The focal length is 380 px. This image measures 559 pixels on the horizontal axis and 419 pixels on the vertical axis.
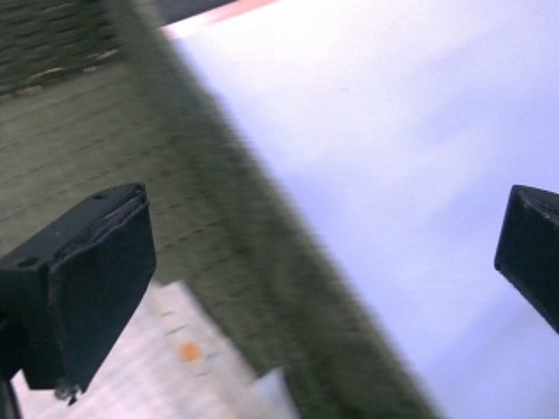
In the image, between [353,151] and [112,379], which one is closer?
[112,379]

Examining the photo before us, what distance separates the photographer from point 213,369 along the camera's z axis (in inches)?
7.82

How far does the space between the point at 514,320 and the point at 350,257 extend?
0.116 m

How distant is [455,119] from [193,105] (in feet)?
0.776

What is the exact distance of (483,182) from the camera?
0.290 meters

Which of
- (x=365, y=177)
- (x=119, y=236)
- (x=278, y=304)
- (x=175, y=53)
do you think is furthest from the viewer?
(x=365, y=177)

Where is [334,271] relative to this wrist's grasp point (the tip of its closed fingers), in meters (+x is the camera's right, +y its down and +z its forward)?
(0.003, 0.019, 0.019)

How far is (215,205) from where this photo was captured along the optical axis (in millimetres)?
258

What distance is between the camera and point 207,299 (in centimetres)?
23.8

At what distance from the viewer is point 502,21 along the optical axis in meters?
0.375

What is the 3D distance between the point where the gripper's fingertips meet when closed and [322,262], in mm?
26

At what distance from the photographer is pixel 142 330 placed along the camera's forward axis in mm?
205

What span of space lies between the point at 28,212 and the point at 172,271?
0.353ft

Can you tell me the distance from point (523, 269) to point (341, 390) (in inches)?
5.41

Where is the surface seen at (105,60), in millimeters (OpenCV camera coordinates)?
(-145, -125, 324)

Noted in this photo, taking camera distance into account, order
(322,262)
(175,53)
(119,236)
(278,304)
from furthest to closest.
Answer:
(278,304)
(175,53)
(322,262)
(119,236)

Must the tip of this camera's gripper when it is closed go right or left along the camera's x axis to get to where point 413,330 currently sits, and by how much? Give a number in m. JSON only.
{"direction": "right", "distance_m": 0.069}

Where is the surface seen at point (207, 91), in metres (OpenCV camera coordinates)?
(-0.031, -0.050, 0.163)

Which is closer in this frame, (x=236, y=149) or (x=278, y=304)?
(x=236, y=149)

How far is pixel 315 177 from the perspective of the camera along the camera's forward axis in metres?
0.287

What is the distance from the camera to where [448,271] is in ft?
0.839

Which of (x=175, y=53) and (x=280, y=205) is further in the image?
(x=175, y=53)

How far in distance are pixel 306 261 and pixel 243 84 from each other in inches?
8.95

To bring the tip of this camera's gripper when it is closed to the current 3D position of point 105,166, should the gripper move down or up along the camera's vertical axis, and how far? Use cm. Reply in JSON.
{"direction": "up", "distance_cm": 3.3}

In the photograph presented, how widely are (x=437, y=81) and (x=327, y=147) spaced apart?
0.432ft

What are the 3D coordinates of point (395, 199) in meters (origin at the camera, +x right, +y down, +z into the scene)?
(0.087, -0.007, 0.280)

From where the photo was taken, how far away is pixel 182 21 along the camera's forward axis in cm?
36.7
